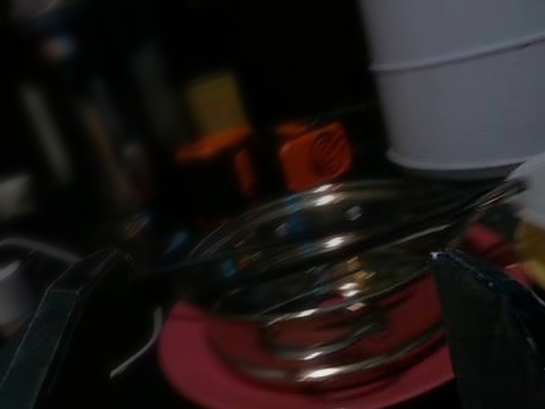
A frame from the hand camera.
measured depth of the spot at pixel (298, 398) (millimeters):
240
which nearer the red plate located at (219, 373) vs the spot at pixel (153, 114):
red plate located at (219, 373)
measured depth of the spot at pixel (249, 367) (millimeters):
261
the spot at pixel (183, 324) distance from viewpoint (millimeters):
331
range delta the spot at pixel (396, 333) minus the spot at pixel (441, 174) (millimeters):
-255
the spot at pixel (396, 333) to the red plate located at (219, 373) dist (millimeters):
101
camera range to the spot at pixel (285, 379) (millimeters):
247
